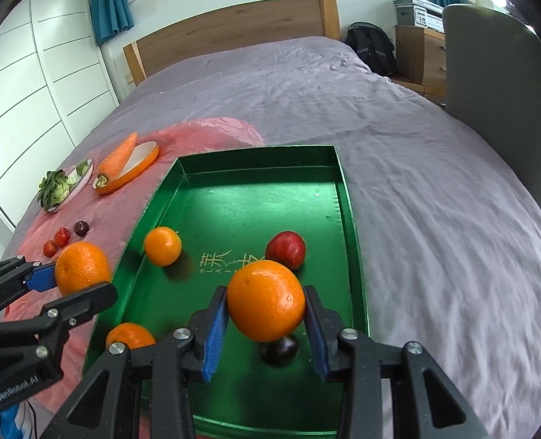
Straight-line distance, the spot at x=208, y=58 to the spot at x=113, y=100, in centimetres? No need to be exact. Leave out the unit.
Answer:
102
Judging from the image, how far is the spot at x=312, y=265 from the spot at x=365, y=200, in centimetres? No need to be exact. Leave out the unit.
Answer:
10
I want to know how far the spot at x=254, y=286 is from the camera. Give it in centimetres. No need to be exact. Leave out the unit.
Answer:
10
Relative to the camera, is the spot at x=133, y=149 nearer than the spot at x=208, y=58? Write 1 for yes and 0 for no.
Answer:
1
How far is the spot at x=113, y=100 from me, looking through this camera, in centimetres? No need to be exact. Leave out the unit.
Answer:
136
